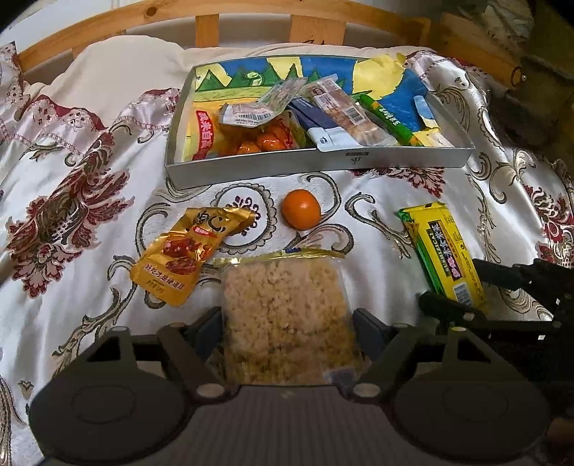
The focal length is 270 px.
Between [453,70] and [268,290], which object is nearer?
[268,290]

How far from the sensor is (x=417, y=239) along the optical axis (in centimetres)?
19.3

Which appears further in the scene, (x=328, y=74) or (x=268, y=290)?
(x=328, y=74)

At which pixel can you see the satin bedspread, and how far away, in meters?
(90, 151), 0.215 meters

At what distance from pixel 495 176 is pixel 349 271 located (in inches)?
10.34

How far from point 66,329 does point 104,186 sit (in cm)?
15.4

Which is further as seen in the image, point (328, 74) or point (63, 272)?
point (328, 74)

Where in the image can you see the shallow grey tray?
(323,161)

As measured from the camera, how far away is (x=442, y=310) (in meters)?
0.154

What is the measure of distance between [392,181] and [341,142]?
0.063m

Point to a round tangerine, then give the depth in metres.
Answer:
(300, 209), 0.209 metres

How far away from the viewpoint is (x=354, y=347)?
0.134 metres

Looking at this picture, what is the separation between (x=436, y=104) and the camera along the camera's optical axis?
0.305m

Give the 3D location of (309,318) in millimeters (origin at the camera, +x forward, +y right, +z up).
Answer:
(142, 11, -38)

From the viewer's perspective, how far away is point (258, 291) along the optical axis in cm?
14.9

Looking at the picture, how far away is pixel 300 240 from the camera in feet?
0.698

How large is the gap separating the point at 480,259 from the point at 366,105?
9.90 inches

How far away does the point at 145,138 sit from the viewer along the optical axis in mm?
280

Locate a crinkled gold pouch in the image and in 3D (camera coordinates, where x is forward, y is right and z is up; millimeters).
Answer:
(187, 251), at (196, -79, -2)

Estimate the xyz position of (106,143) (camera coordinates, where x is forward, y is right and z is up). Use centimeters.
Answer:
(22.8, -20.4, 11.8)

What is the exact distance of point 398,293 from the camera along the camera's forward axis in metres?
0.176
